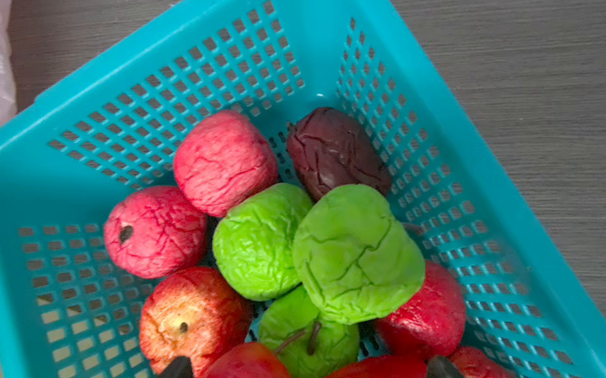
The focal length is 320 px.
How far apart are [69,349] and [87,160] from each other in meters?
0.111

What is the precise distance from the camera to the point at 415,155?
183 mm

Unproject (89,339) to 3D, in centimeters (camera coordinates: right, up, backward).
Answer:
(-13.4, -8.9, -21.2)

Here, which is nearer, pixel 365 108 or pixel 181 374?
pixel 181 374

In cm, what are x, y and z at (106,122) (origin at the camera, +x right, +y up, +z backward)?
(-12.3, 3.9, -21.0)

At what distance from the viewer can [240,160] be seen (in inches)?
8.47

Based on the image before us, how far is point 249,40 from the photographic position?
222 mm

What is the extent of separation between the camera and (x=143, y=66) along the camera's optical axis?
0.192 metres

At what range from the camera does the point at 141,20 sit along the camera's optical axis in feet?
1.098

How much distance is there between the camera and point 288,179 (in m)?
0.271

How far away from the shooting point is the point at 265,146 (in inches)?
9.21

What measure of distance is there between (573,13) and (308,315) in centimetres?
29.6

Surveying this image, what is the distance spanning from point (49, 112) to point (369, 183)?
7.55 inches

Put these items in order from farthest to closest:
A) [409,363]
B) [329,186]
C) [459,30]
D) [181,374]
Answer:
[459,30]
[329,186]
[409,363]
[181,374]

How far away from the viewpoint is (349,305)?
0.509 ft

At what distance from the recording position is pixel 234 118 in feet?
0.731

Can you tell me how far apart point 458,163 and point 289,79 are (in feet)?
0.491

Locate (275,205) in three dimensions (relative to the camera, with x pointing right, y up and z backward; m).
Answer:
(-0.017, -0.009, -0.200)

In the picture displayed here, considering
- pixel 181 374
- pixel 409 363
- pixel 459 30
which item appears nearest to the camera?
pixel 181 374

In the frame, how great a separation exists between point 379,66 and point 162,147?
165 mm

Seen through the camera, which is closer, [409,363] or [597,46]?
[409,363]

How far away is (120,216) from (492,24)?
0.318 m

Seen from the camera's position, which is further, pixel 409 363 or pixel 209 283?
pixel 209 283
